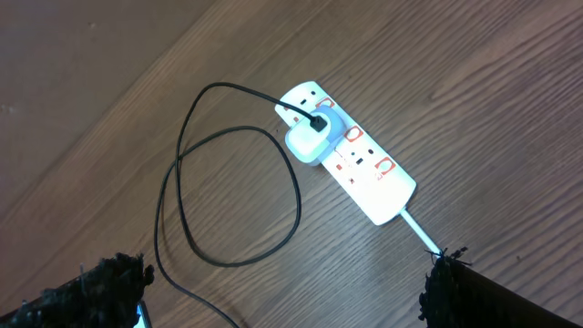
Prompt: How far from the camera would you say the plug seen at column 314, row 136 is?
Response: 33.8 centimetres.

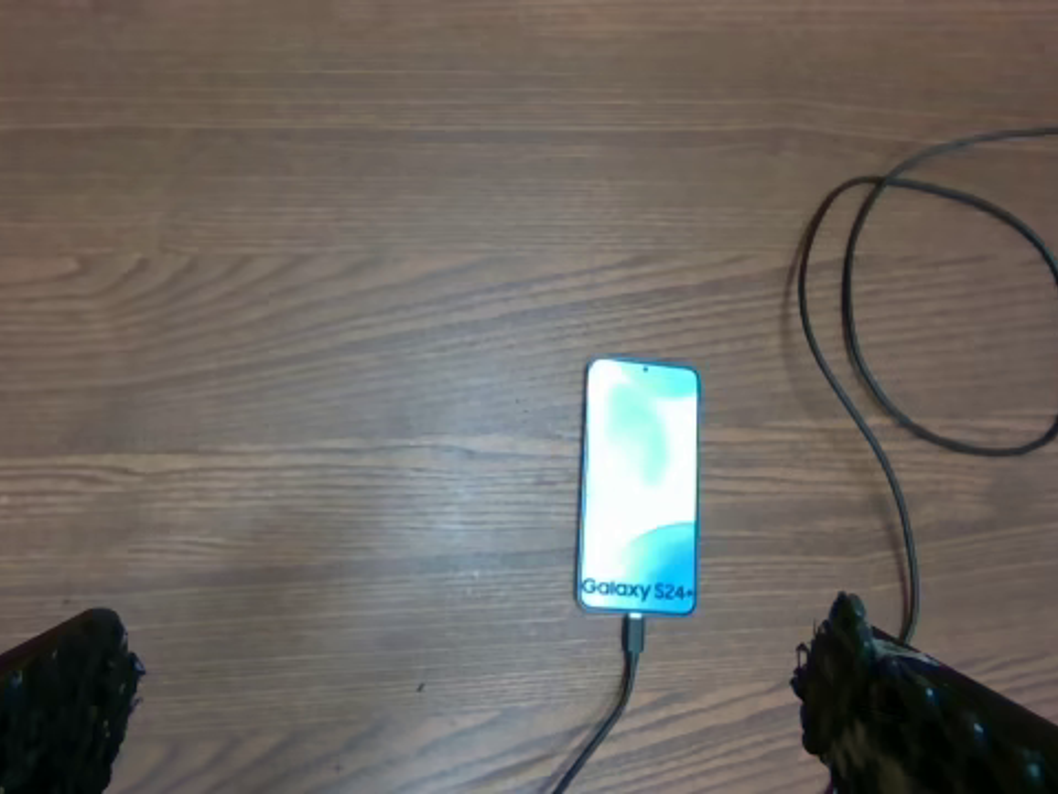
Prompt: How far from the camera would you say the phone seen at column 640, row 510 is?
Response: 44.8 centimetres.

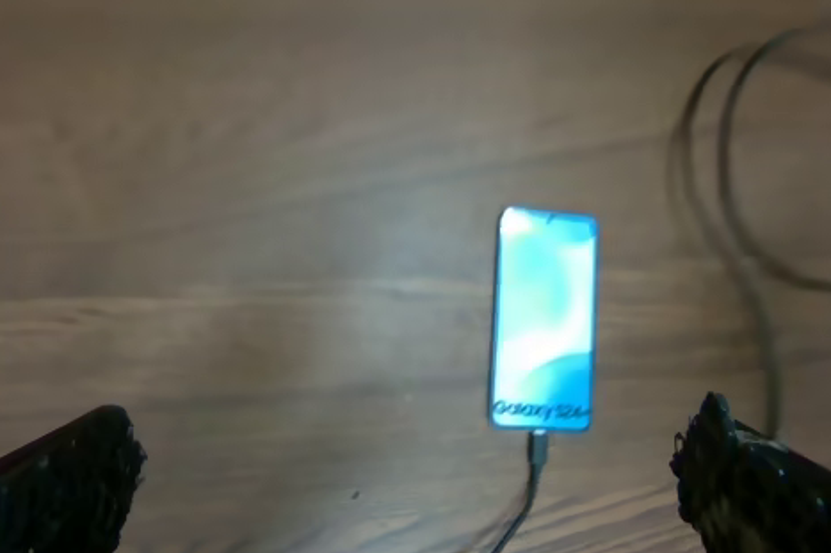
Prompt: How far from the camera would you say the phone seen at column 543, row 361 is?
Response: 42.1 centimetres.

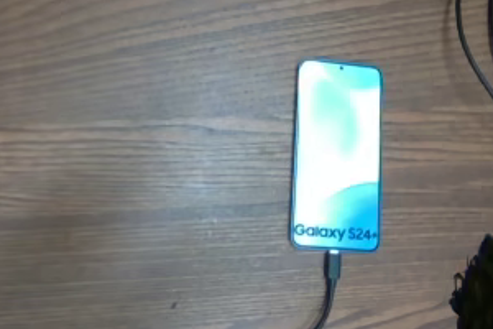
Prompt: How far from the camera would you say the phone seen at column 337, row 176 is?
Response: 44.8 centimetres.

